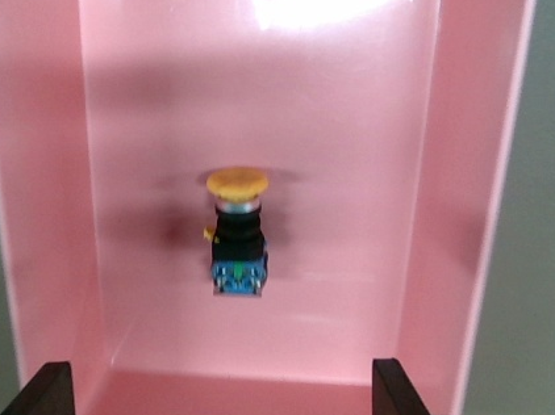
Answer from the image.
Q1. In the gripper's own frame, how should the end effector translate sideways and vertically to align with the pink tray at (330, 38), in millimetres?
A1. 57 right, 130 up

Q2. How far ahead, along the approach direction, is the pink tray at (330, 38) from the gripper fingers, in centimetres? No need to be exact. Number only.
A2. 16

